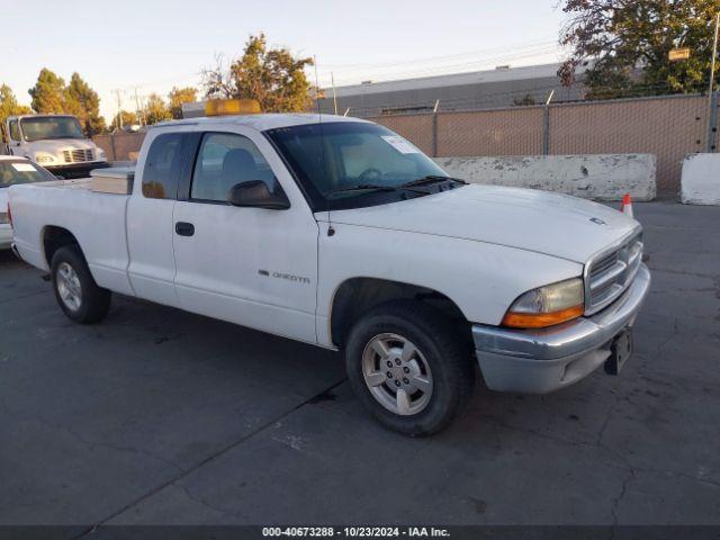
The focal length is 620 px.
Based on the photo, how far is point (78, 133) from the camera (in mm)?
19641

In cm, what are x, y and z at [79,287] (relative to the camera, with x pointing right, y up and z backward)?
(-263, -16, -586)

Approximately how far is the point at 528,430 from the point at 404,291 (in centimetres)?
110

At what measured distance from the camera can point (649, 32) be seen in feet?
68.0

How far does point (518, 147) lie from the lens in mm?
17250

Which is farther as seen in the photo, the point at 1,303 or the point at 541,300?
the point at 1,303

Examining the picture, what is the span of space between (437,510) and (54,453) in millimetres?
2241

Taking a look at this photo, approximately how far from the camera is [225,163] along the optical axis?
14.6 feet

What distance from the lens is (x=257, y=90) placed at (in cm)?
3231

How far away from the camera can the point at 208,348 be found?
5305 mm

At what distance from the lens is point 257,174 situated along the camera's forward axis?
13.9 feet

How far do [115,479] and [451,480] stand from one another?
5.86 ft

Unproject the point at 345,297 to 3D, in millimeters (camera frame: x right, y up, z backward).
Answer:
(-86, -169, -3832)

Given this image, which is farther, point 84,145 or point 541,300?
point 84,145

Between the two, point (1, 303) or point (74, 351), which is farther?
point (1, 303)

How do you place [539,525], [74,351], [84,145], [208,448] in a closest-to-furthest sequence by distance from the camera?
1. [539,525]
2. [208,448]
3. [74,351]
4. [84,145]

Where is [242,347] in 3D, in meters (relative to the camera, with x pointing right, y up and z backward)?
(-1.00, -0.65, -5.30)

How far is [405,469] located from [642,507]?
1.16 metres

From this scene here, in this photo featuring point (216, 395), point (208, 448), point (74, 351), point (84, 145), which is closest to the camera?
point (208, 448)

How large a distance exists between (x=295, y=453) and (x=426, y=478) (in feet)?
2.53

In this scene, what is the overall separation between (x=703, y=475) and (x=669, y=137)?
43.9 feet

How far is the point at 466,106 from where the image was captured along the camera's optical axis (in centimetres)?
3622

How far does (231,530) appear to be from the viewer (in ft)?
9.53
